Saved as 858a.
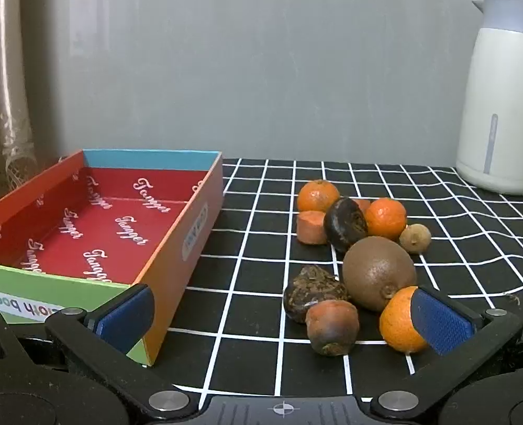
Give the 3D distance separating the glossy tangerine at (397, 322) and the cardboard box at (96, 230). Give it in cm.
27.9
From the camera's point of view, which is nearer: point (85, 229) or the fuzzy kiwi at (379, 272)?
fuzzy kiwi at (379, 272)
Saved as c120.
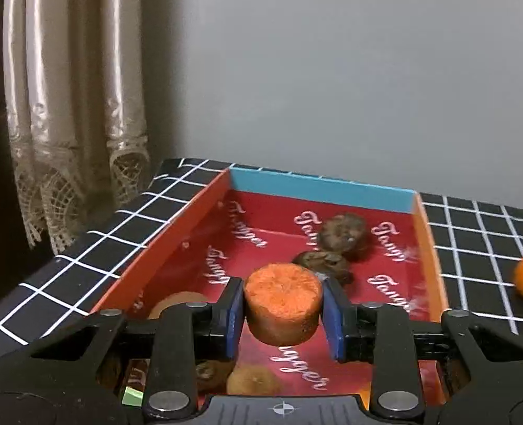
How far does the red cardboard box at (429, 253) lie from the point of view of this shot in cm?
22.8
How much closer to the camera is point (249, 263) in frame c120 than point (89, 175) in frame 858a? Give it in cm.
11.0
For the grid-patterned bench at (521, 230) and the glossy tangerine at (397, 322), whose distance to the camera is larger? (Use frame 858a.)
grid-patterned bench
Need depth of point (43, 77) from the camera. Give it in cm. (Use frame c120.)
42.7
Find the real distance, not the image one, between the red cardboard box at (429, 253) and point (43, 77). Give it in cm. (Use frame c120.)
47.8
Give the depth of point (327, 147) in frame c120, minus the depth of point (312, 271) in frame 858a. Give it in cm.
25.8
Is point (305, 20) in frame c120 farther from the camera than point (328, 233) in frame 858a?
yes
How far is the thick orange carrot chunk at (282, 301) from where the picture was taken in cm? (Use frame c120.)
12.8
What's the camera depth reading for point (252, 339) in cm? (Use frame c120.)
23.3
